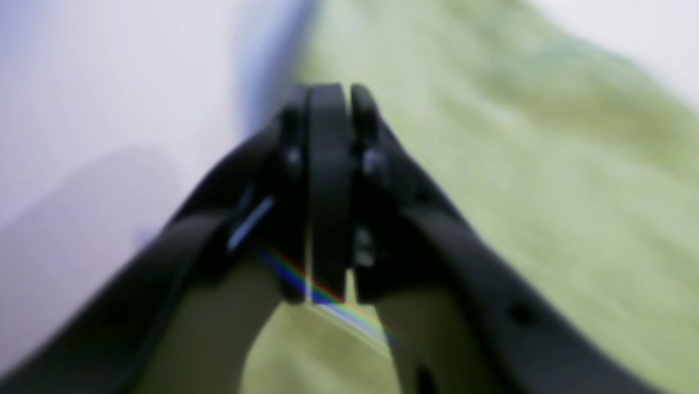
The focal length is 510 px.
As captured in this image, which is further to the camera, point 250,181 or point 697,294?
point 697,294

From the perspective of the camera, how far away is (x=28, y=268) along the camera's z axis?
18.1 centimetres

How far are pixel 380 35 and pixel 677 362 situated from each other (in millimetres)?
205

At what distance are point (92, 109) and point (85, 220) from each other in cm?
4.2

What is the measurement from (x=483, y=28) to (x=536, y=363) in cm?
19.9

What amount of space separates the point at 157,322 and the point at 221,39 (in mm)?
158

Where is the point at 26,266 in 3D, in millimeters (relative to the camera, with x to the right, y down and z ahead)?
(-116, 25, 180)

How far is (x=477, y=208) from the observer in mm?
228

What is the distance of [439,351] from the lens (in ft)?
0.252

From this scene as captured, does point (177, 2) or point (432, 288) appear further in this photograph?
point (177, 2)

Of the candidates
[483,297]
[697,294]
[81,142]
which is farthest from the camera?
[697,294]

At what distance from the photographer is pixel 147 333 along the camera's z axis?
0.199 feet

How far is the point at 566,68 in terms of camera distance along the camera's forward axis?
0.240 meters

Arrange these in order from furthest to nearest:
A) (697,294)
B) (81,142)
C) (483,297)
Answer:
(697,294) → (81,142) → (483,297)

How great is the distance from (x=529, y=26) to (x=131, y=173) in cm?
18.7

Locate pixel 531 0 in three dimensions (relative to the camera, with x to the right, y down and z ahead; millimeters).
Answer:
(85, -92, 235)

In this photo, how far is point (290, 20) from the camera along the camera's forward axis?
0.205m

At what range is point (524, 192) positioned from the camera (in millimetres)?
235

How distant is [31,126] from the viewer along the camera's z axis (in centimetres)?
18.0

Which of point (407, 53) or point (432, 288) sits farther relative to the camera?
point (407, 53)

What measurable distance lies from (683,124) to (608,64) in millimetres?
50

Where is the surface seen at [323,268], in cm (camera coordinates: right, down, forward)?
(-0.5, 1.4, 10.0)

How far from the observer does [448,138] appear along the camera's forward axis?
0.225 meters
